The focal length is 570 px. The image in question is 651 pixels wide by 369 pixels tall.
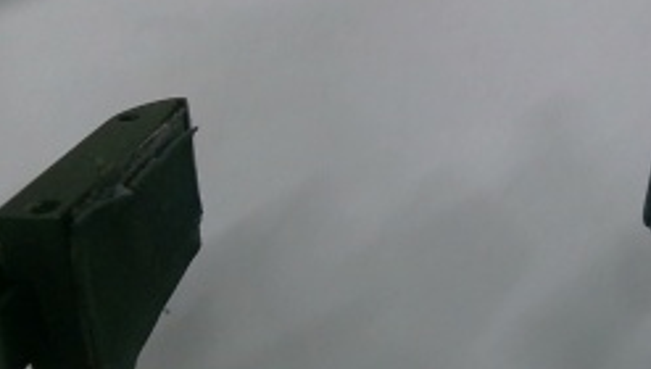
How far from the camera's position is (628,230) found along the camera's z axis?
125 millimetres

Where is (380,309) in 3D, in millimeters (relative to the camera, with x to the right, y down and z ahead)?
(12, 26, 121)

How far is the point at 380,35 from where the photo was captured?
146 millimetres

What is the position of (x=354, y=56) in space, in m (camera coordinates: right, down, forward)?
(0.008, -0.032, 0.143)

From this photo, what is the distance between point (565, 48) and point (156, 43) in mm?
105

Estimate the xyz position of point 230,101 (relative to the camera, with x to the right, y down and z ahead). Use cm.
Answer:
(-2.2, -2.0, 14.0)

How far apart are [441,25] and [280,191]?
0.201 feet

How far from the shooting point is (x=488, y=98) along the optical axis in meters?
0.138

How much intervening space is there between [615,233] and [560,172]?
0.018 metres

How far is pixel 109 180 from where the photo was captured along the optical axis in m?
0.075

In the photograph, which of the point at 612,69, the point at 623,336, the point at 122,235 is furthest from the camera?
the point at 612,69

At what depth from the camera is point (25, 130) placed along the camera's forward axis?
13.8cm

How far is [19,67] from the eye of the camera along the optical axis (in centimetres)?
14.4

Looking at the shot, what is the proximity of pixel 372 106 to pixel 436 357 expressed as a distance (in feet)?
0.193

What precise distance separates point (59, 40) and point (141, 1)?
0.072ft

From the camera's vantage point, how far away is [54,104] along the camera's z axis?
141 mm

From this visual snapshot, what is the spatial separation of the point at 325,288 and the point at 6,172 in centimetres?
7.5

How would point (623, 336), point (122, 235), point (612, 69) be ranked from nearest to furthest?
point (122, 235) < point (623, 336) < point (612, 69)

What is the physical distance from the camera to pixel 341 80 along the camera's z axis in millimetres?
141

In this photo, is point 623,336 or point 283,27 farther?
point 283,27

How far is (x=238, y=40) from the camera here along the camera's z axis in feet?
0.478

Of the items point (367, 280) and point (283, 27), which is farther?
point (283, 27)
